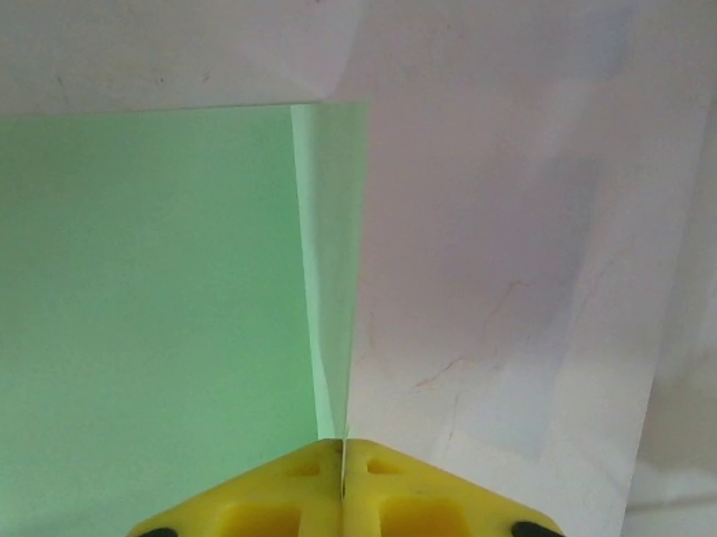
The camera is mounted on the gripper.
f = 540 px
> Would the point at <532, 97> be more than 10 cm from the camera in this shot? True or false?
True
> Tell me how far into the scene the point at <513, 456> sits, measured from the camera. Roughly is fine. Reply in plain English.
It's about 30 cm away.
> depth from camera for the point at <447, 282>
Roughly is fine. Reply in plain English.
It's about 21 cm away.
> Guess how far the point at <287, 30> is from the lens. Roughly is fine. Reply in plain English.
13 cm, roughly.
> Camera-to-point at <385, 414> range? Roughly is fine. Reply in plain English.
Around 20 cm.
